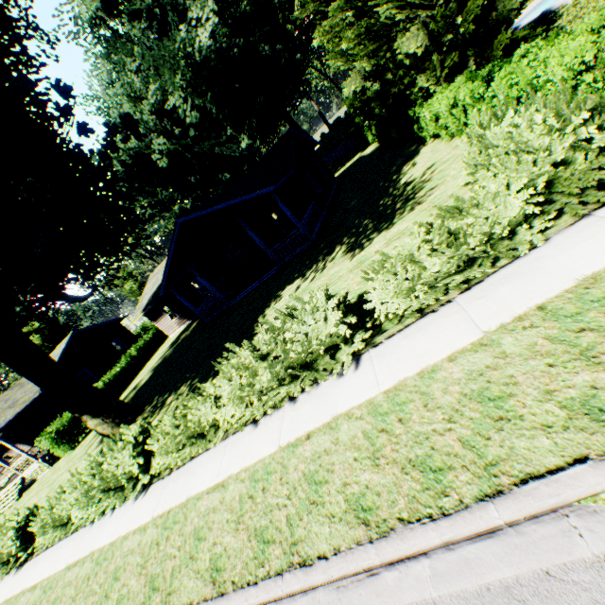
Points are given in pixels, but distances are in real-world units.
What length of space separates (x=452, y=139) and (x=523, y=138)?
8.54m

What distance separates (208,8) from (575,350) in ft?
101

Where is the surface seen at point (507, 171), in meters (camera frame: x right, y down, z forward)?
(3.77, -2.41, 5.58)

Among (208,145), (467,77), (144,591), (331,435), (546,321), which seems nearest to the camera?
(546,321)

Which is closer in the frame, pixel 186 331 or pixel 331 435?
pixel 331 435

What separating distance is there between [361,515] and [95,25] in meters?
40.2

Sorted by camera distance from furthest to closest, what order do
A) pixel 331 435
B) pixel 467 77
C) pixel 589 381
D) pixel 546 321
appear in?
1. pixel 467 77
2. pixel 331 435
3. pixel 546 321
4. pixel 589 381

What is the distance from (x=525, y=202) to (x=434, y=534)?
16.3 feet

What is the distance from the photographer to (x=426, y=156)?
13586mm

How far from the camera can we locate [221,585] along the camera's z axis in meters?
4.27

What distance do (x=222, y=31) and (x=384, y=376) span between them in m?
32.2

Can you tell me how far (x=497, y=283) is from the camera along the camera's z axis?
15.8 feet

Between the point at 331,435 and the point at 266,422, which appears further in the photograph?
the point at 266,422

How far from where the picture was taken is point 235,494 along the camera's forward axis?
5.49 meters

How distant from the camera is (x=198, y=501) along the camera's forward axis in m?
6.17

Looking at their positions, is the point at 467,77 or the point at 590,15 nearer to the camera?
the point at 590,15

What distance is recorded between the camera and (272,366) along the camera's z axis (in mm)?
6066

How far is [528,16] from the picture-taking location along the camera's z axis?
80.1 feet

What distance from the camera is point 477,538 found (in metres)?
2.82

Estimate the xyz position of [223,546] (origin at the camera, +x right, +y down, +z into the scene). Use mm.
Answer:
(-1247, 3859, 4777)

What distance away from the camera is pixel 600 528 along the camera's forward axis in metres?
2.35

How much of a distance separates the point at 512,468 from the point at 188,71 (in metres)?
27.9

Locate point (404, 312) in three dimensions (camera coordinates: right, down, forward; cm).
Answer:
(191, 19, 568)
